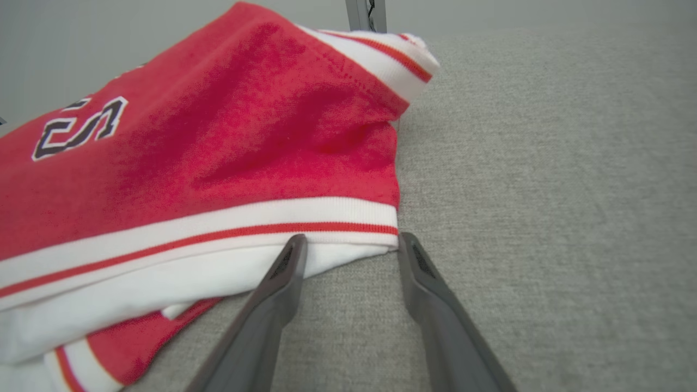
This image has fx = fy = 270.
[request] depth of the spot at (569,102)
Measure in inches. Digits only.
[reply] 5.4
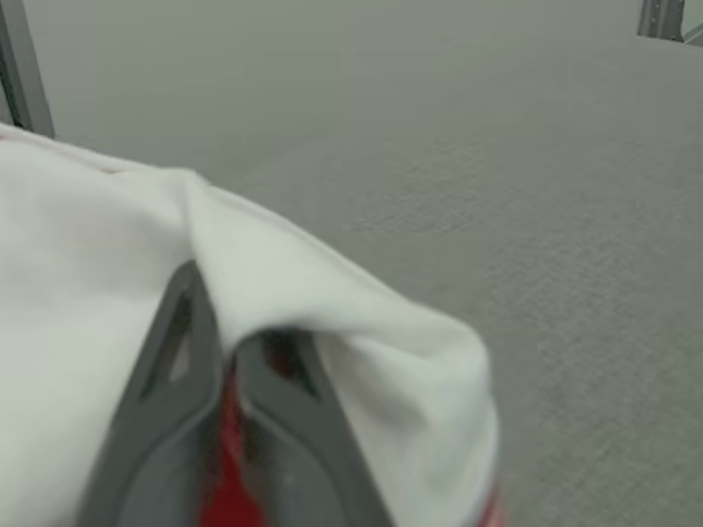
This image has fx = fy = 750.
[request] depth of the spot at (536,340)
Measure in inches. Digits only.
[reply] 13.0
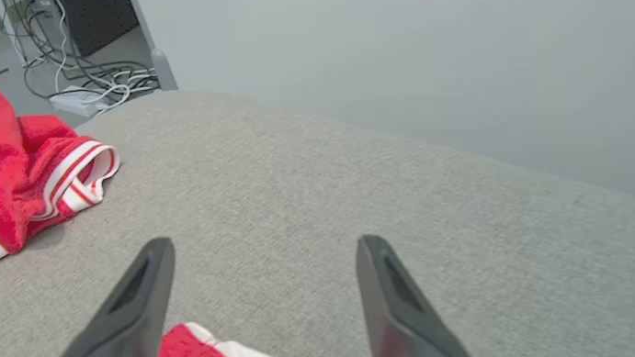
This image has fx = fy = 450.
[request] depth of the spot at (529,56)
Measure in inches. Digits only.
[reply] 20.0
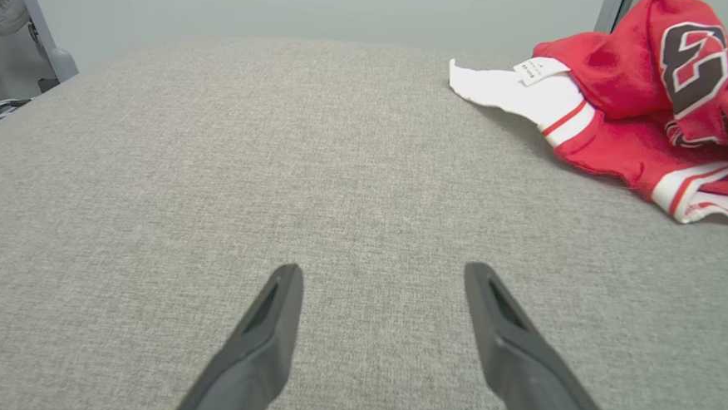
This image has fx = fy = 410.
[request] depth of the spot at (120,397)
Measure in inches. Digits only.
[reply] 5.8
